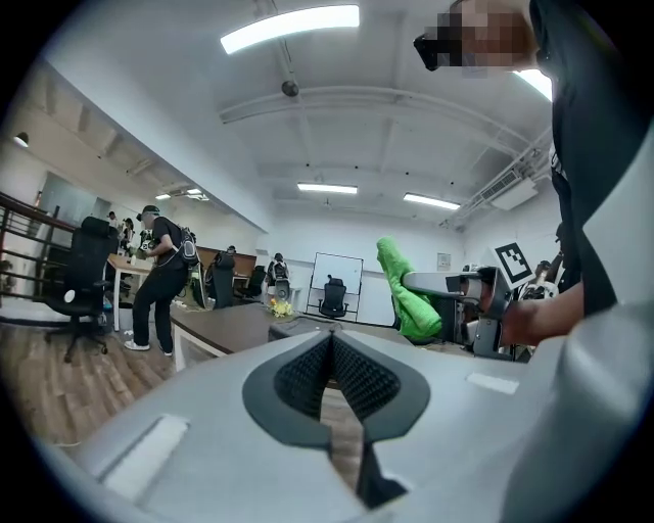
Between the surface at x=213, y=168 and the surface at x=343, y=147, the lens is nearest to the surface at x=213, y=168.
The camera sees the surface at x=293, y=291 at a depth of 3.6 metres.
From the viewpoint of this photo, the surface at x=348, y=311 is 3.6 metres away.
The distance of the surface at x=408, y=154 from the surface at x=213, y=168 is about 3.4 metres.
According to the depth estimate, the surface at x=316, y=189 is 2.9 metres from the camera.
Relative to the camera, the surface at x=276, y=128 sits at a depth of 2.1 metres.
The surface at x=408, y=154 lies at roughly 2.3 metres from the camera.
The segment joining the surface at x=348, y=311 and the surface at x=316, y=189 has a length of 2.8 metres.
